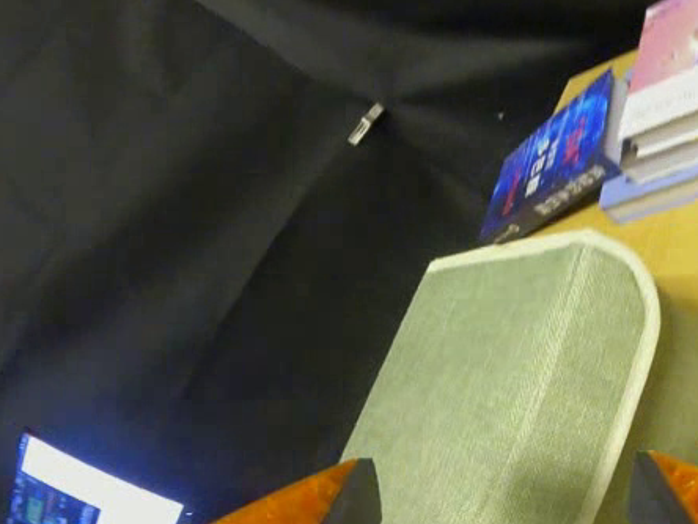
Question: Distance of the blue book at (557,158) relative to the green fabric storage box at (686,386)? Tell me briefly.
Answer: Estimated: 0.380 m.

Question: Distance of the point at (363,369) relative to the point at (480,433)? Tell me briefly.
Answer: Estimated: 0.860 m.

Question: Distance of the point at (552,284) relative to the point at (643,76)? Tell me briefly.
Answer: Estimated: 0.335 m.

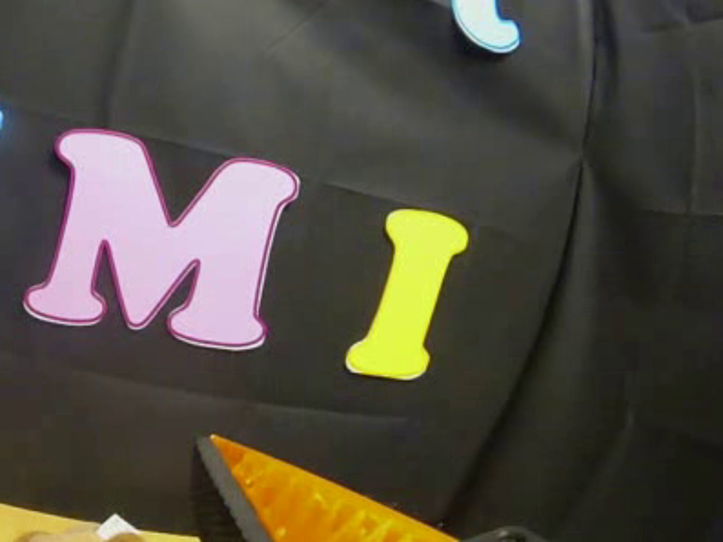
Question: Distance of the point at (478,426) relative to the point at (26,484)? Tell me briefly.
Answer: Estimated: 0.789 m.

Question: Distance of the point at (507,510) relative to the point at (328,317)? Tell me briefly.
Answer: Estimated: 0.590 m.

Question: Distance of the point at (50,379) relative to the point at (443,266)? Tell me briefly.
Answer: Estimated: 0.658 m.

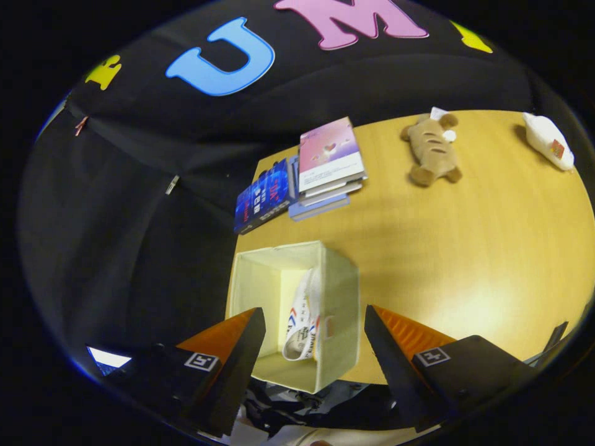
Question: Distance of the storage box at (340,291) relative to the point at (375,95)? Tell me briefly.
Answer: Estimated: 0.653 m.

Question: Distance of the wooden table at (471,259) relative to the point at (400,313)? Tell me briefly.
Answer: Estimated: 0.187 m.

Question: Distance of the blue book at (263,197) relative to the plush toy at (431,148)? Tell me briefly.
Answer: Estimated: 0.481 m.

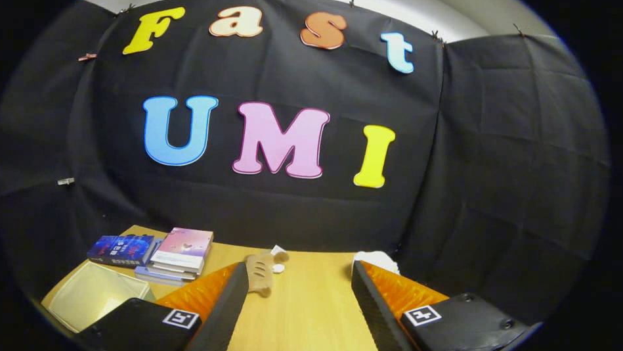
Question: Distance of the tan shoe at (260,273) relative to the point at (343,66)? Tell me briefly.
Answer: Estimated: 0.969 m.

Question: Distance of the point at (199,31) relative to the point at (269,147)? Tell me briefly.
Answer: Estimated: 0.738 m.

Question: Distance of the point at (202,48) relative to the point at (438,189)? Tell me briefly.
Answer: Estimated: 1.345 m.

